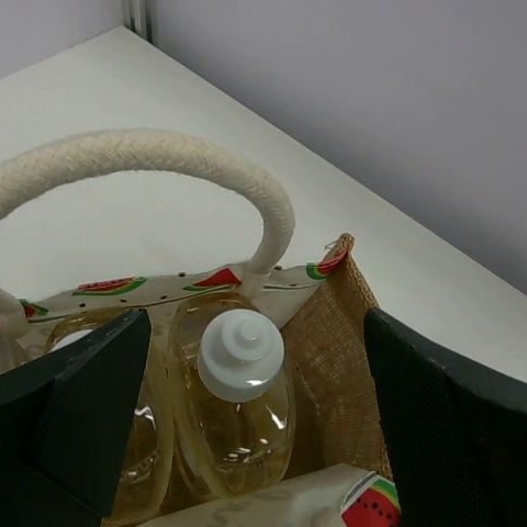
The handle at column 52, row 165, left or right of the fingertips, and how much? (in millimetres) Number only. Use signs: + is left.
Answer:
40
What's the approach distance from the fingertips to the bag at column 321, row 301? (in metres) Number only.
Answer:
0.061
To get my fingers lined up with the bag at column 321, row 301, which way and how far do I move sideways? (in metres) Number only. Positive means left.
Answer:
-0.039
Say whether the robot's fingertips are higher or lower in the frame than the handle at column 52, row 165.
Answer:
lower
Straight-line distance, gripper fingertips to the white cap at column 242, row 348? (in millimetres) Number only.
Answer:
11
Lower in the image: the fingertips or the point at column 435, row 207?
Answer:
the fingertips
